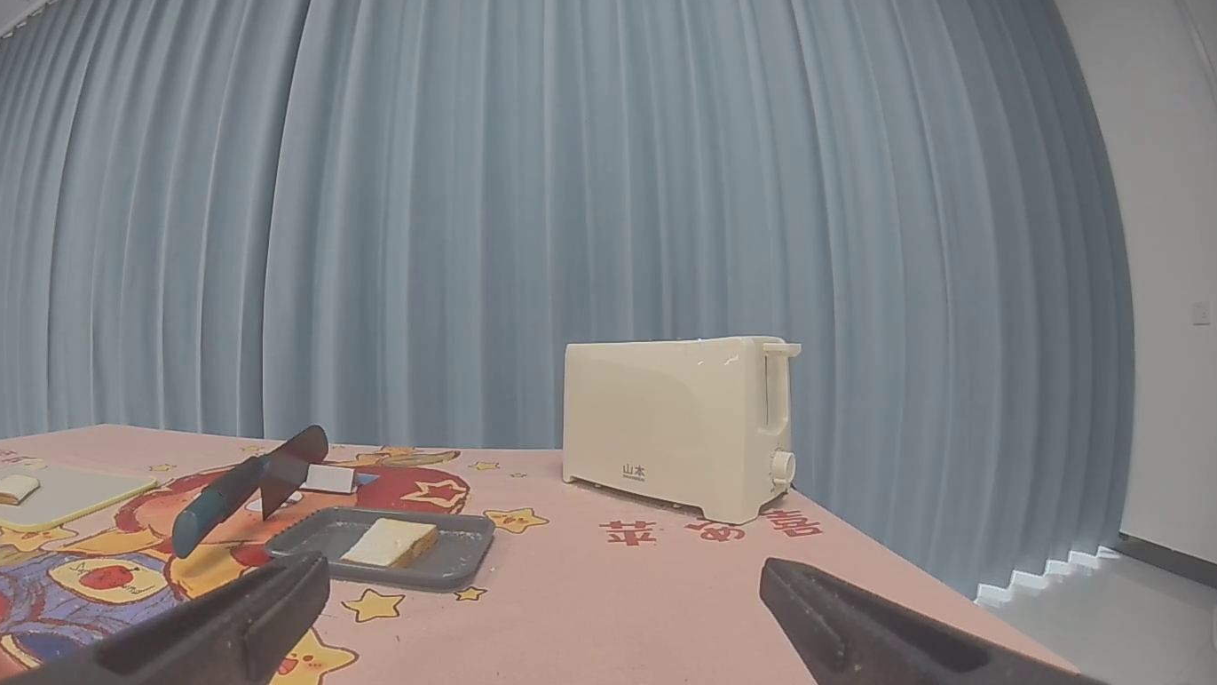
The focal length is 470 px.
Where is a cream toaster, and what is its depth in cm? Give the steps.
Position in the image: (687, 424)
Edges: (677, 503), (683, 340)
Size in the image = √((683 - 677)² + (503 - 340)²) = 163 px
True size ≈ 14.7 cm
Depth = focal length × true size / size in the image = 470 × 14.7 / 163 = 42.4 cm
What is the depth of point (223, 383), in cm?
123.2
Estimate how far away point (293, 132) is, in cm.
121.9
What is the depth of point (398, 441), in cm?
121.4
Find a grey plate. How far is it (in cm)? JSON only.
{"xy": [451, 561], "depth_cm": 30.0}
